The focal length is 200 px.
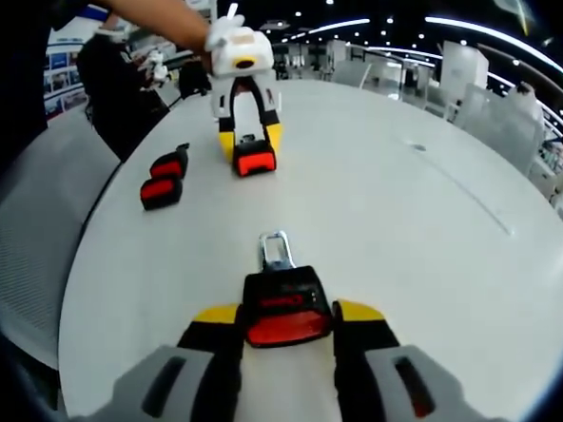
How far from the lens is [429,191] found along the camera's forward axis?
0.222 metres

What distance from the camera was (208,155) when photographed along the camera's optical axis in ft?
1.034

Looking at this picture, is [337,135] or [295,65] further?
[295,65]

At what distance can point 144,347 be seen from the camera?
9.4 cm

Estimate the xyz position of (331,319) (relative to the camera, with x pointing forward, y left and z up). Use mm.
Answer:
(94, -27, -58)

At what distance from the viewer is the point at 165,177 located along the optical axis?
210 mm

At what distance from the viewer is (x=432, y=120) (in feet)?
1.944

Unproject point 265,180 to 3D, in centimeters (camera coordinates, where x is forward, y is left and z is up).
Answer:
(24.6, 1.9, 3.8)

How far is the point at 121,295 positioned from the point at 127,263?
3.6 centimetres

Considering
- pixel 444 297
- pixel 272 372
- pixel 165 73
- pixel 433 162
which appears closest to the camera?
pixel 272 372

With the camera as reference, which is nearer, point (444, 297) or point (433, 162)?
point (444, 297)

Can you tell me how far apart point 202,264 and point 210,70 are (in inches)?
9.83

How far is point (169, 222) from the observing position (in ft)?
0.635

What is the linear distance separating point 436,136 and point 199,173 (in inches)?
24.08

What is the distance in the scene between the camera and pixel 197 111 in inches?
25.42

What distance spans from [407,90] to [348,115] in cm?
586.6

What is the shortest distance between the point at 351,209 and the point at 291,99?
2.077 ft

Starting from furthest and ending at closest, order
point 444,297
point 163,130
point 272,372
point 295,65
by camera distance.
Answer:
point 295,65 → point 163,130 → point 444,297 → point 272,372

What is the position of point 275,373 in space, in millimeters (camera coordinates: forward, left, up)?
(91, 4, -97)

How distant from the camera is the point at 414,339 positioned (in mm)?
95

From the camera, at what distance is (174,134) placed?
444mm

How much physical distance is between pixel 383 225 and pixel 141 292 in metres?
0.232

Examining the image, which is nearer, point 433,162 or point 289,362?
point 289,362
